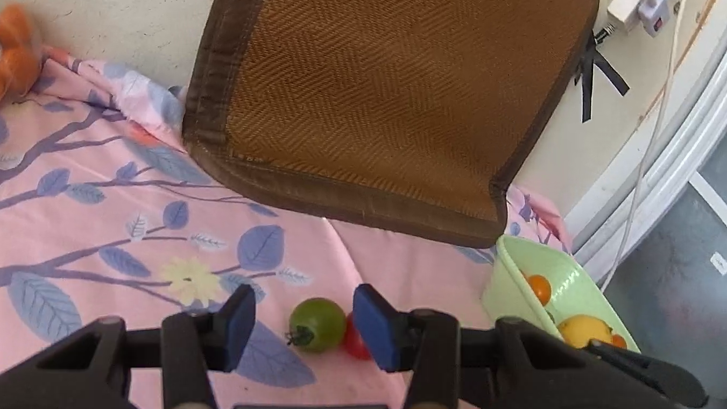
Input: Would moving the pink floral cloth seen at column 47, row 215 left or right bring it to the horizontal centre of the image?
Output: right
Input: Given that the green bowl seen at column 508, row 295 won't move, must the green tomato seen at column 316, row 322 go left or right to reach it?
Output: right
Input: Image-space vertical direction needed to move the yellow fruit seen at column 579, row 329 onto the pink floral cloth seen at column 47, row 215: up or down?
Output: up
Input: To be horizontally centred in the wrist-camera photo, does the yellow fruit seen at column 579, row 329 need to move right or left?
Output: left
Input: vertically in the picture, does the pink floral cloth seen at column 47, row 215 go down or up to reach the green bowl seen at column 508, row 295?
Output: down
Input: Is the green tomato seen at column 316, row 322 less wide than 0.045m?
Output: yep
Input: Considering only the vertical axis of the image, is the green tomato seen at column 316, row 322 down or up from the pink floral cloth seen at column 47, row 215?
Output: down
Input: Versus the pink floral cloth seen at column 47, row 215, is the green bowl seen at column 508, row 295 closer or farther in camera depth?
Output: farther
